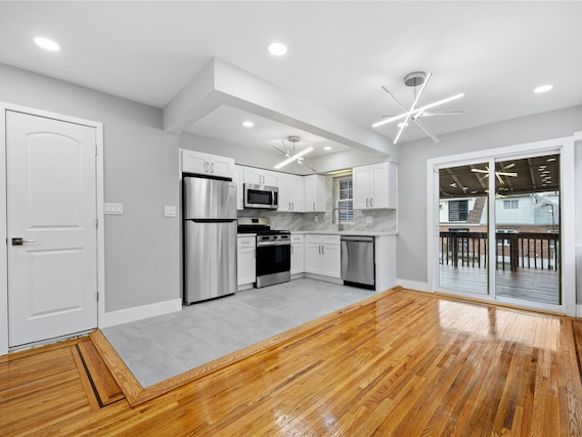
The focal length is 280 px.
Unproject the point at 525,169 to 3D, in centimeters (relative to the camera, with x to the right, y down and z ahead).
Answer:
(322, -67, 368)

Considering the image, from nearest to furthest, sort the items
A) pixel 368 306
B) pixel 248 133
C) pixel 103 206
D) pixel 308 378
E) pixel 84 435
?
1. pixel 84 435
2. pixel 308 378
3. pixel 103 206
4. pixel 368 306
5. pixel 248 133

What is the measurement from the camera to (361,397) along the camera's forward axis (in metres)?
1.73

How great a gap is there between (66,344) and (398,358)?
2998 mm

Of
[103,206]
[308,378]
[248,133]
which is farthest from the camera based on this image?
[248,133]

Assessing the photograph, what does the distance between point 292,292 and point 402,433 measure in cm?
292

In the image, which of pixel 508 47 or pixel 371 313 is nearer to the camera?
pixel 508 47

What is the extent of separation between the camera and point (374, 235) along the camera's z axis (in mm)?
4340

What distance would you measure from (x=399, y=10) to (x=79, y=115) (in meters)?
3.06

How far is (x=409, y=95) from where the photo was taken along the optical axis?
118 inches

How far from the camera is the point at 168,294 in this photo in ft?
11.3

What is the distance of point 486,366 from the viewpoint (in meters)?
2.05

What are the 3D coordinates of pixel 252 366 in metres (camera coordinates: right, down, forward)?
(-0.29, 1.13, 2.13)

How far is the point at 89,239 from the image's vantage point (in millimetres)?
2918

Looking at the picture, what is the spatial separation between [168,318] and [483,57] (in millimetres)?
4025

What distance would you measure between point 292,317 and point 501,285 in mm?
3476

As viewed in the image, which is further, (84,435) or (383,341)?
(383,341)

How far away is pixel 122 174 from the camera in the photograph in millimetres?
3123

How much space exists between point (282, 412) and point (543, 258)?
16.3ft

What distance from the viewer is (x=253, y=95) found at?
261cm

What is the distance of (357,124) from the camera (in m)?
3.81

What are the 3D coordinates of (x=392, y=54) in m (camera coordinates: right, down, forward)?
(0.84, -1.35, 2.26)
